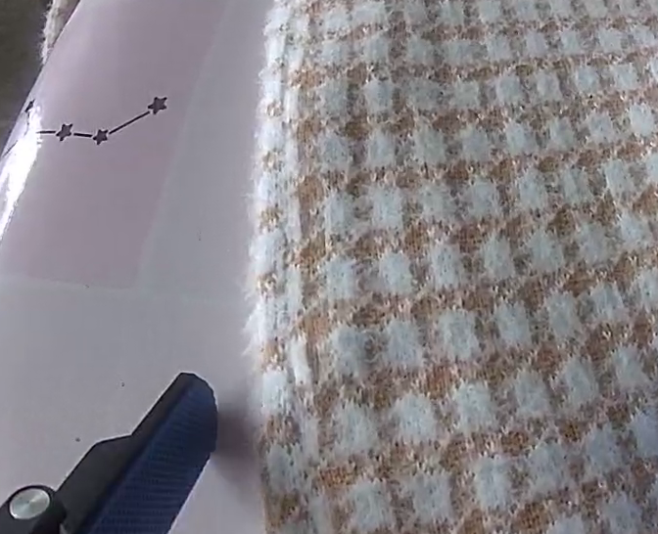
Measured in 3D, the distance from point (580, 387) to point (106, 73) is 15.6 centimetres.
The distance from point (160, 2) to point (641, 7) is 15.0 centimetres.
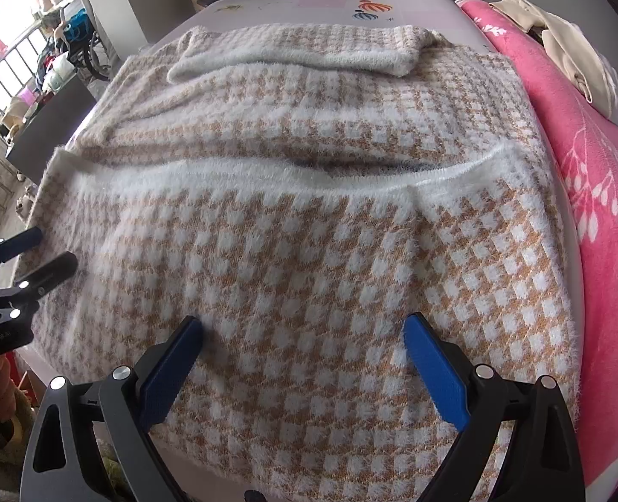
Measured in 3D, the distance from point (295, 44) to point (357, 423) is 26.1 centimetres.
The distance from point (215, 444) to point (331, 256) is 10.4 centimetres.
